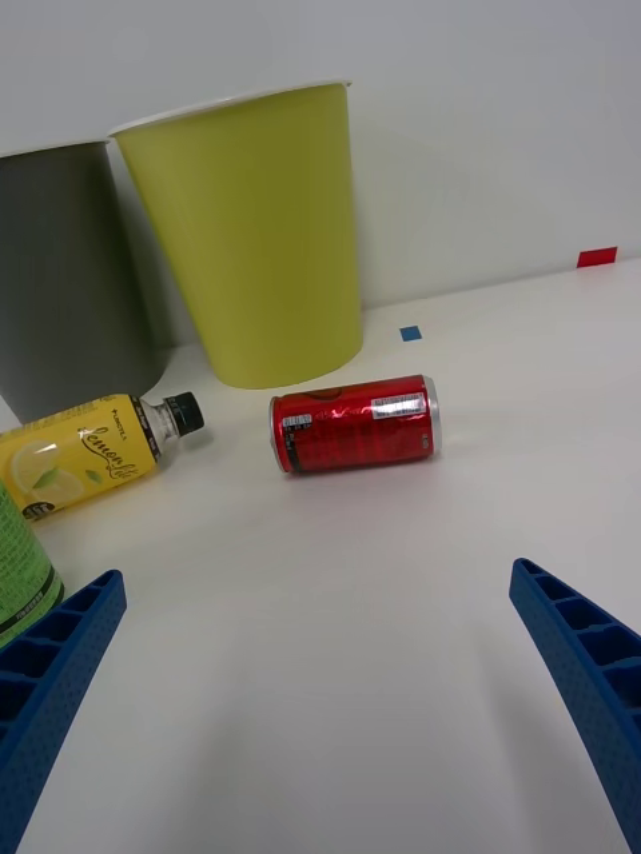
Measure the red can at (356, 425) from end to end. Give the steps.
True span ≈ 10.5 cm
Edge pixels: (271, 438), (439, 414)
Apparent span = √((439 − 271)² + (438 − 414)²) = 170 px
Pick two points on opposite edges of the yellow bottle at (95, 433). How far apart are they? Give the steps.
True span ≈ 6.2 cm
Edge pixels: (84, 405), (117, 486)
Apparent span = √((117 − 84)² + (486 − 405)²) = 87 px
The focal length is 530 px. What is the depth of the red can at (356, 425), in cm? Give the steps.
Distance from the camera = focal length × true span ÷ apparent span = 530 × 10.5 ÷ 170 = 32.7 cm
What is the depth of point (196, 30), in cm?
47.9
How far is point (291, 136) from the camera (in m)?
0.376
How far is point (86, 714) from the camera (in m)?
0.229
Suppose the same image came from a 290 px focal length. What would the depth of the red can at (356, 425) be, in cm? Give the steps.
Distance from the camera = focal length × true span ÷ apparent span = 290 × 10.5 ÷ 170 = 17.9 cm
